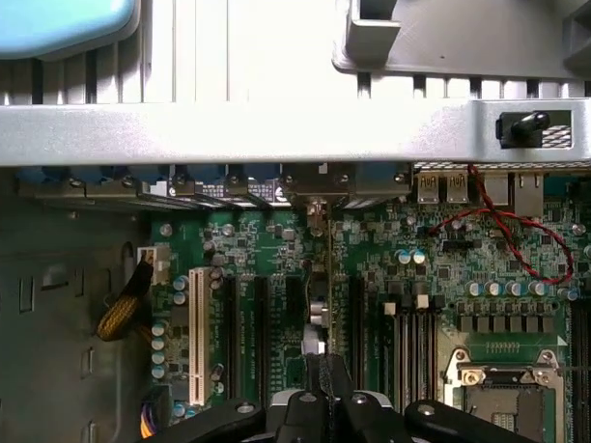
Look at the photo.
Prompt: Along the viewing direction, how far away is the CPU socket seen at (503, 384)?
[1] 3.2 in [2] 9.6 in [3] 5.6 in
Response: [2]

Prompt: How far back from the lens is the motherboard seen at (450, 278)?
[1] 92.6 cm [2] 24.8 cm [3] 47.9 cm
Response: [2]

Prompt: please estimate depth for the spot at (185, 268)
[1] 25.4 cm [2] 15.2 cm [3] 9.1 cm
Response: [1]

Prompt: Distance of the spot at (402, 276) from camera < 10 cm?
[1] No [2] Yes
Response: [1]

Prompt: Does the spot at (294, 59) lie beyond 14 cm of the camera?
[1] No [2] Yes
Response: [2]

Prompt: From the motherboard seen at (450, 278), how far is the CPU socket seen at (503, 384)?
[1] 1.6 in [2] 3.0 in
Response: [2]

